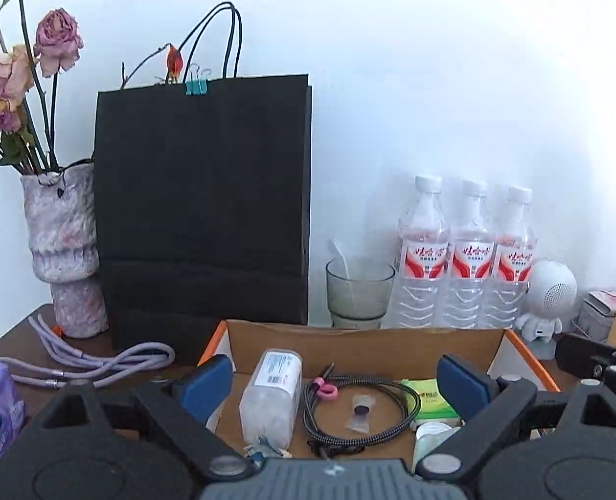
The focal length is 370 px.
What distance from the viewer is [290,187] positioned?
0.35 metres

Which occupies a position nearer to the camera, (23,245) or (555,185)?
(555,185)

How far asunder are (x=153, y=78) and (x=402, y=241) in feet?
1.23

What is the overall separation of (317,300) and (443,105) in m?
0.32

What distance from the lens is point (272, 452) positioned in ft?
0.91

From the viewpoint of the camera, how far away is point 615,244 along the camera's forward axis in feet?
1.46

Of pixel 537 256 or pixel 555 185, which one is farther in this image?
pixel 537 256

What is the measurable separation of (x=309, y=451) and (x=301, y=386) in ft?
0.31

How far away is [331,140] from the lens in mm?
446

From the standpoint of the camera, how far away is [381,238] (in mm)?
481

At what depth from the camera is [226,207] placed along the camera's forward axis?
1.204ft

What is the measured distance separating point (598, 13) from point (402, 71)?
0.36 metres

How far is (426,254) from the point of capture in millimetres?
421

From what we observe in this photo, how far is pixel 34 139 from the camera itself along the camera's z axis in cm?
35.0

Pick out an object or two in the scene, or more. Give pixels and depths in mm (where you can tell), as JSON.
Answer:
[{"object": "cardboard box", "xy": [366, 344], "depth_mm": 389}, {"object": "white wall", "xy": [435, 63], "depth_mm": 402}, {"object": "coiled braided cable", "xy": [362, 413]}, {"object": "black paper bag", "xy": [202, 205], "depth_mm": 370}, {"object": "clear plastic case", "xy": [271, 393]}, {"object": "table", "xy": [19, 332]}]

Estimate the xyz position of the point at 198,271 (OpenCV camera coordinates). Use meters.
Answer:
(-0.121, 0.023, 0.393)

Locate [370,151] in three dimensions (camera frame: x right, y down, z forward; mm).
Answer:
(78, -125, 446)

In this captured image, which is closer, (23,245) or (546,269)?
(546,269)
